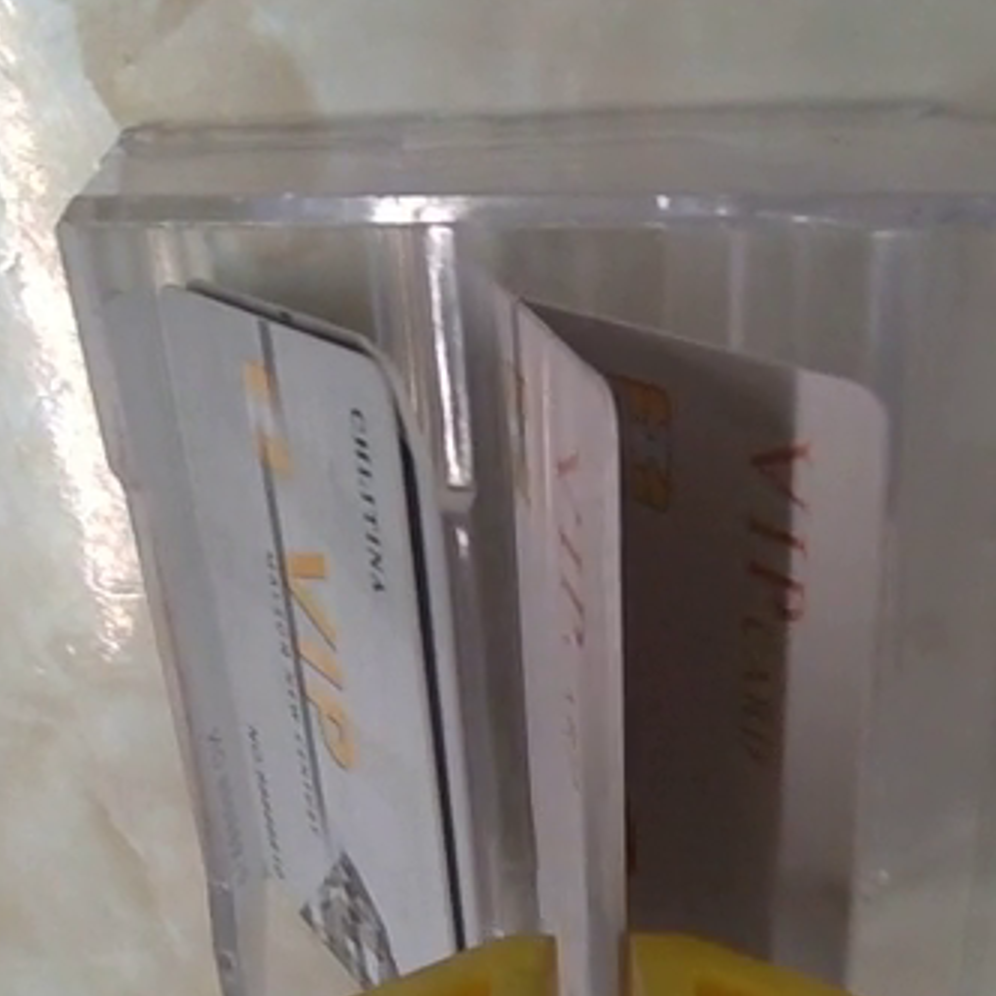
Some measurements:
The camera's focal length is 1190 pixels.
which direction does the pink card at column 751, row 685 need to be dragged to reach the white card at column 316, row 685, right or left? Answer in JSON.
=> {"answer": "left"}
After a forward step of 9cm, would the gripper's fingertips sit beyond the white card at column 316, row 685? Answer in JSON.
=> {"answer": true}
